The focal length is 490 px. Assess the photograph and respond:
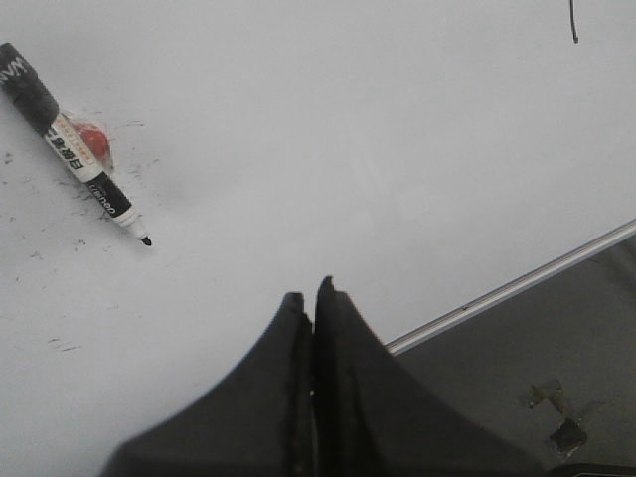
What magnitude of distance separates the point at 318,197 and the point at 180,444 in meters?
0.316

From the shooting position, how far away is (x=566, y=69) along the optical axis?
1.280ft

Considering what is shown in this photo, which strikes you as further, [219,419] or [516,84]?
[516,84]

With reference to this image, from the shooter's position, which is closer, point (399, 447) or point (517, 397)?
point (399, 447)

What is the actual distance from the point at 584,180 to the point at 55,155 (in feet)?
1.401

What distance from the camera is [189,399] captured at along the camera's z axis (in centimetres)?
40.7

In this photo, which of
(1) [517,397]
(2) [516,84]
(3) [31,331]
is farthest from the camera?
(1) [517,397]

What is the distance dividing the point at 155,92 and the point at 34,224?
0.114 m

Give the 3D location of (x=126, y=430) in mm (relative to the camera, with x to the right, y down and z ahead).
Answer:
(-156, 174, 400)

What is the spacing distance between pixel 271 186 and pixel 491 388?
94.9 cm

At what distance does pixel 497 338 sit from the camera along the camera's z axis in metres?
1.151

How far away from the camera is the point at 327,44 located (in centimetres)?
32.6

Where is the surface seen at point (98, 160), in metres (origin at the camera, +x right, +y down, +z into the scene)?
(-0.131, -0.033, 0.291)

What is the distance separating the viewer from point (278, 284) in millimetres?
390

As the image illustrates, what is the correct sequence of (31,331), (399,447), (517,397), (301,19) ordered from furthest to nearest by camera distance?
(517,397), (31,331), (301,19), (399,447)

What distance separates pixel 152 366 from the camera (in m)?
0.383

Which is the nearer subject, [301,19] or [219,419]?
[219,419]

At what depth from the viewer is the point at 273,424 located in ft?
0.212

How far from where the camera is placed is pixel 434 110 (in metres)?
0.372

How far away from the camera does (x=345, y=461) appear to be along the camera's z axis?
72mm

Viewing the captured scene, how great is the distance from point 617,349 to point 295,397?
1.272 meters

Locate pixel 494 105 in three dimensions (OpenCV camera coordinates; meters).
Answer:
(0.138, -0.087, 0.385)

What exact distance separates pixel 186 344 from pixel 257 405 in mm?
337
